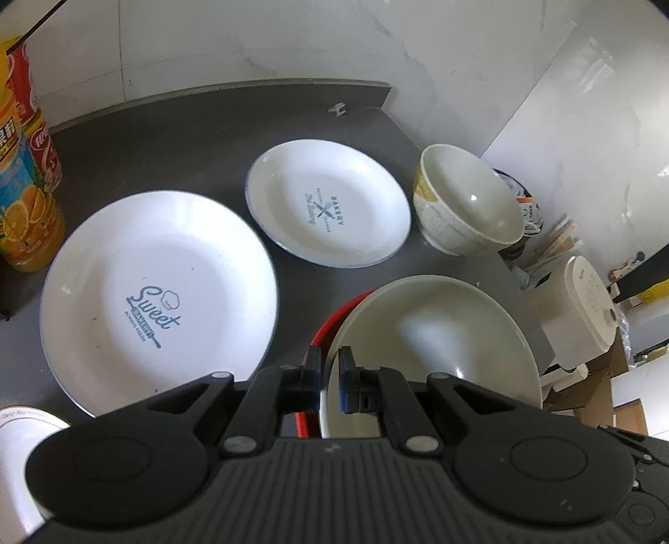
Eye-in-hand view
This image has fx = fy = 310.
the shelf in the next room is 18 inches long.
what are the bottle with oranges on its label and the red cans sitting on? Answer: the dark grey countertop
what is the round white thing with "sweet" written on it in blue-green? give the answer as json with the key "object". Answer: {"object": "plate"}
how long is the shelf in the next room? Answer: the shelf in the next room is 18 inches long.
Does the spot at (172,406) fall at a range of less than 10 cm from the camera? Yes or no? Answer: Yes
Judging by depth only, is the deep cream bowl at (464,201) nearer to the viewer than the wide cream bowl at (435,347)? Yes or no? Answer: No
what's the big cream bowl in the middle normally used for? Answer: it's normally used for holding, mixing or serving food.
